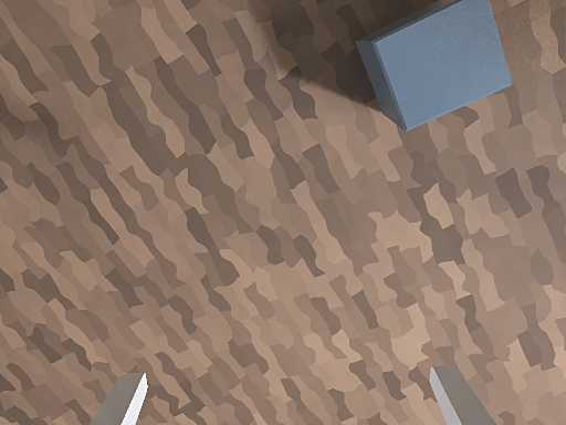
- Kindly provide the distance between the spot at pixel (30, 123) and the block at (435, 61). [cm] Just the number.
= 21.1
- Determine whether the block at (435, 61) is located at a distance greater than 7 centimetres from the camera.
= Yes
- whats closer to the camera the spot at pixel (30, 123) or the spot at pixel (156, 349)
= spot at pixel (30, 123)
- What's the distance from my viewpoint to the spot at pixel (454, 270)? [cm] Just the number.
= 27.0
